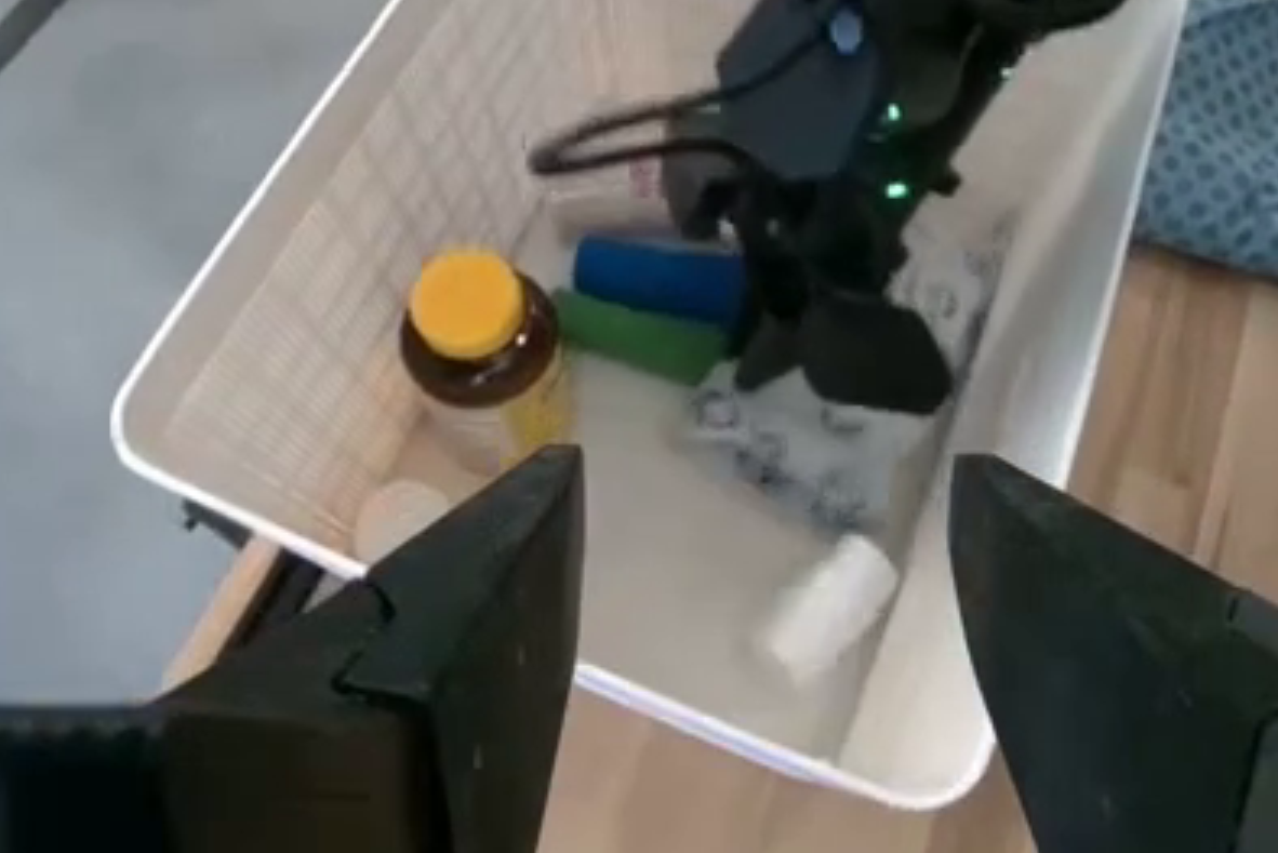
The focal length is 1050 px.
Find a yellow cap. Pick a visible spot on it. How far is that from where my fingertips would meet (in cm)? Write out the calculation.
Where the fingertips would meet: pixel (786, 507), depth: about 11.0 cm
Yellow cap: pixel (462, 300), depth: about 45.5 cm
Ahead = object depth - fingertip depth = 45.5 - 11.0 = 34.5 cm
Right of the fingertips: about -10.8 cm
Down from the fingertips: about -2.9 cm
Total distance = sqrt(ahead^2 + right^2 + down^2) = sqrt(34.5^2 + (-10.8)^2 + (-2.9)^2) = 36.3 cm
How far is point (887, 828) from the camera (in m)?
0.486
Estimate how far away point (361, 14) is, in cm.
178.1
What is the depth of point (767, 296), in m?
0.471
